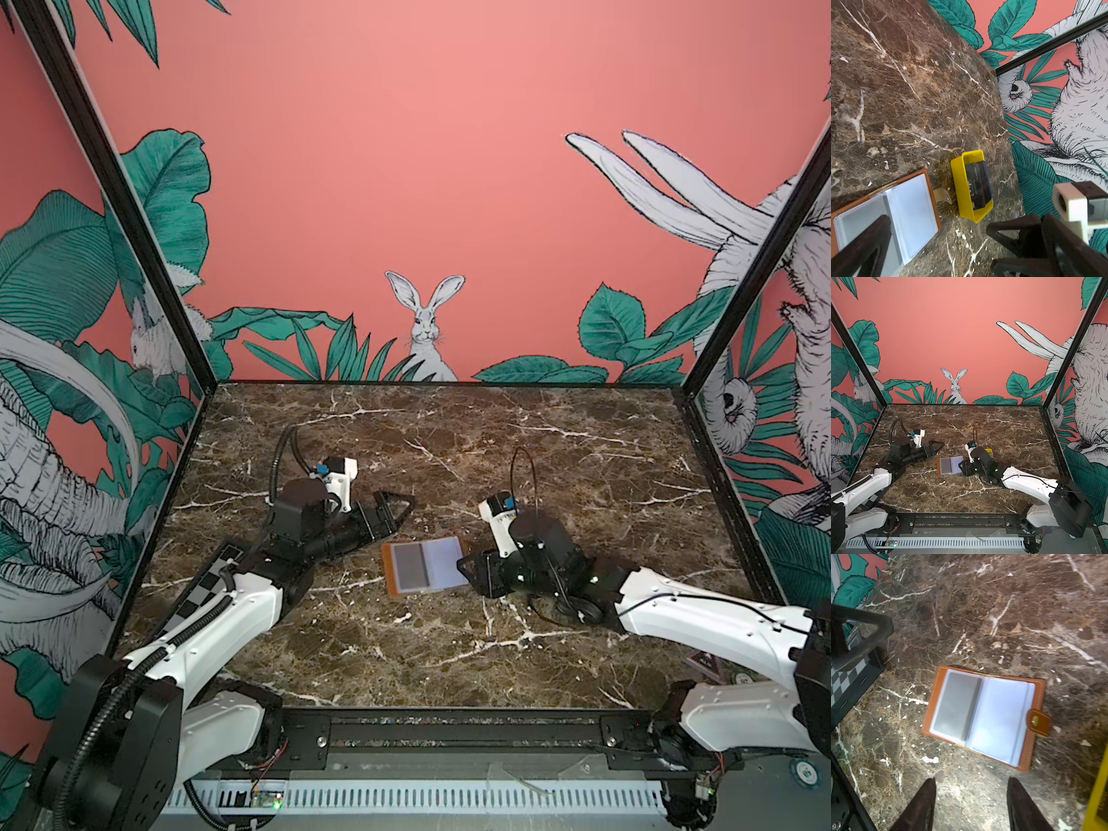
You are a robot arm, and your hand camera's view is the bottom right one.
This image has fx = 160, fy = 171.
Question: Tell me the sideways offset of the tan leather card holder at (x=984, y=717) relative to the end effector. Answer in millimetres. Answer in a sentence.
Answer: Lining my fingers up with the tan leather card holder at (x=984, y=717) takes a sideways move of 21 mm to the right.

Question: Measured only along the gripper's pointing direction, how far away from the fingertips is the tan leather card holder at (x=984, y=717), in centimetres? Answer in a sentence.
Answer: Moving straight along its axis, the tool tip reaches the level of the tan leather card holder at (x=984, y=717) after 11.3 cm.

